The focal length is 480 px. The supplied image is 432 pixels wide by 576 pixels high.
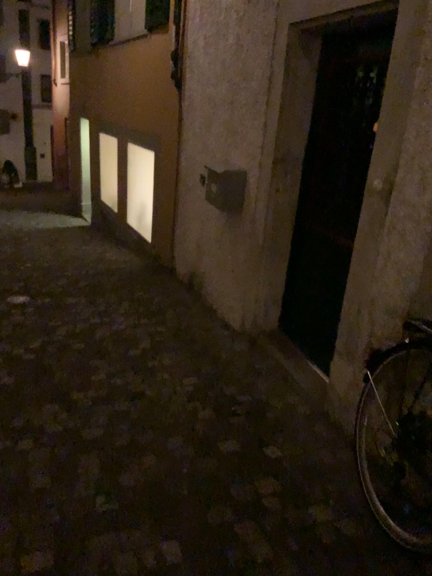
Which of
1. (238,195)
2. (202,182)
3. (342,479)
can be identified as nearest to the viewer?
(342,479)

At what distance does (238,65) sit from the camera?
336cm

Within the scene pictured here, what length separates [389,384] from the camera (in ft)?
6.37

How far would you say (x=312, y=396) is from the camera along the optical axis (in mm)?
2627

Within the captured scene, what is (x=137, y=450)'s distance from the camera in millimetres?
2107

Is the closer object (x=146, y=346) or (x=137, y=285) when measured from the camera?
(x=146, y=346)

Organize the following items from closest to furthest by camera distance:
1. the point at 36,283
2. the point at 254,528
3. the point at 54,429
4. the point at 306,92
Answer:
the point at 254,528 < the point at 54,429 < the point at 306,92 < the point at 36,283

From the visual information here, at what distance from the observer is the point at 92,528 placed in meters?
1.64

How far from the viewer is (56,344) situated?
10.5ft

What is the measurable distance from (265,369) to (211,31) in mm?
2836

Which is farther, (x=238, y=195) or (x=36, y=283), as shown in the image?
(x=36, y=283)

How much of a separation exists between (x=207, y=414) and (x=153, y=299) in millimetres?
2027

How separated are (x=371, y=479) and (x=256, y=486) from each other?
44 cm

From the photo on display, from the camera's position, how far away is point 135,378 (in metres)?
2.79

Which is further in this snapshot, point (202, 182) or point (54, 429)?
point (202, 182)

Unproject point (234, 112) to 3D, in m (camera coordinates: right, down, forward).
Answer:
(0.14, -1.21, 3.44)

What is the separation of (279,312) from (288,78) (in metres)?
1.53

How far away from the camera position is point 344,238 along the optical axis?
8.38ft

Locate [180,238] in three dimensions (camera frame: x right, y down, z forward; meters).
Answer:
(-0.36, -0.44, 4.95)

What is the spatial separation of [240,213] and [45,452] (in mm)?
1989

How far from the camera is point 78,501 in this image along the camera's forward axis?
177cm

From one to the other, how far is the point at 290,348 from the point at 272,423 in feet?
2.86

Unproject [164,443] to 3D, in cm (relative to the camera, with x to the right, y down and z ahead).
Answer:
(-23, 73, 216)
